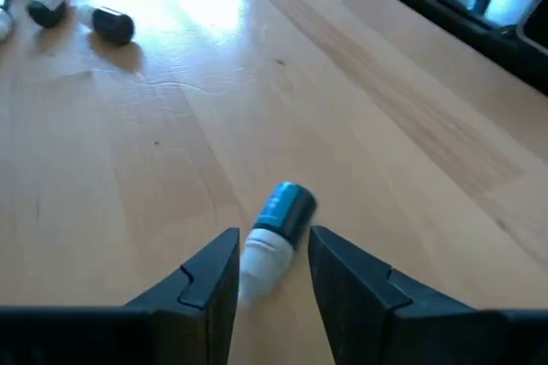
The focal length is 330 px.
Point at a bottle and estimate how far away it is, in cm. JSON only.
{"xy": [277, 228], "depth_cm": 11.7}
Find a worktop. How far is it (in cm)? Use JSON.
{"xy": [123, 203], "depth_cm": 14.8}
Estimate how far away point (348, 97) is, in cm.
18.6
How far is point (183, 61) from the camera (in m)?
0.216
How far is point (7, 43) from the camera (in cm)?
24.0
